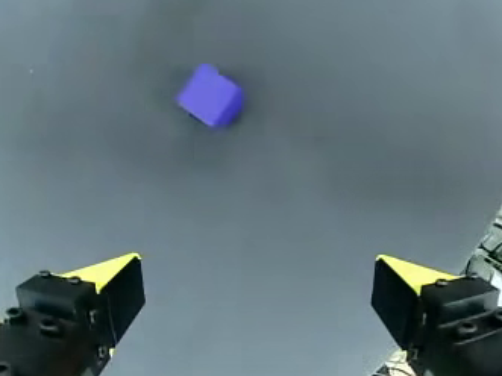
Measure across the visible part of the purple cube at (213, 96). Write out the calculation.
Actual size ≈ 3.1 cm
Endpoints: (198, 119), (226, 78)
Size in pixels = √((226 - 198)² + (119 - 78)²) = 50 px
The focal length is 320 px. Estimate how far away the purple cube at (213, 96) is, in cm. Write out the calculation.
Depth = focal length × actual size / size in pixels = 320 × 3.1 / 50 = 19.8 cm
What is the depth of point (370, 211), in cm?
20.4
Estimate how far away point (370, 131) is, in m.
0.205
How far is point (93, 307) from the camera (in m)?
0.070
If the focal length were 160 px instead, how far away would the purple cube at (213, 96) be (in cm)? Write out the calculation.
Depth = focal length × actual size / size in pixels = 160 × 3.1 / 50 = 9.9 cm
